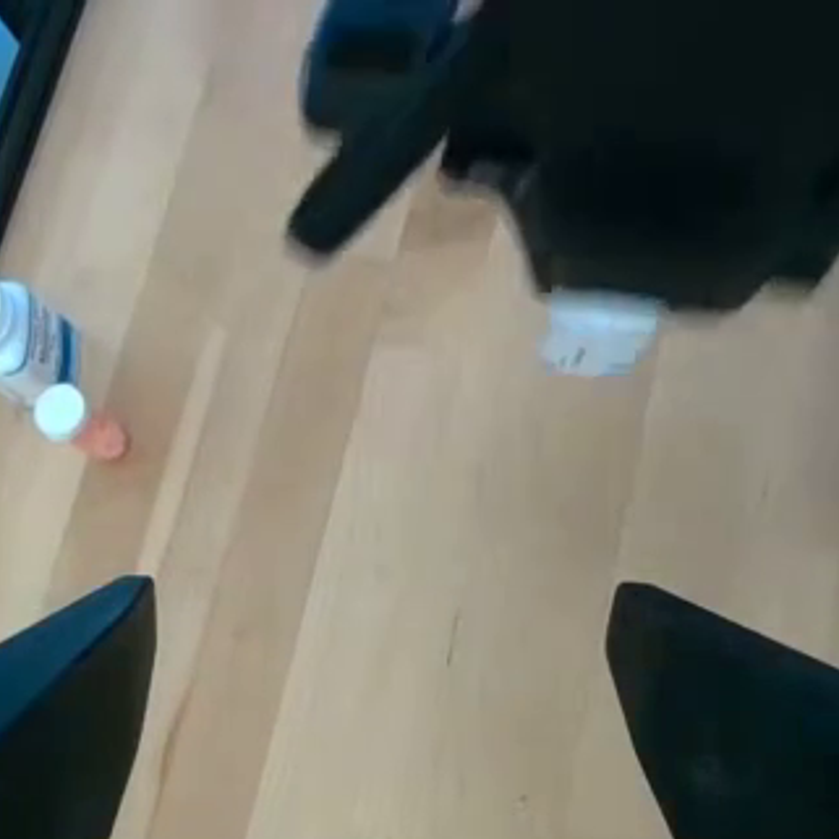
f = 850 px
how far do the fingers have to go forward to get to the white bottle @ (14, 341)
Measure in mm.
about 323 mm
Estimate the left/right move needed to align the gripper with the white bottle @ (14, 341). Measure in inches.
6.2 in left
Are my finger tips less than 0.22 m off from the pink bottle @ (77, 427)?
nope
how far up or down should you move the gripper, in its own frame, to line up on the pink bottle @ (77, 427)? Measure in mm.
60 mm down
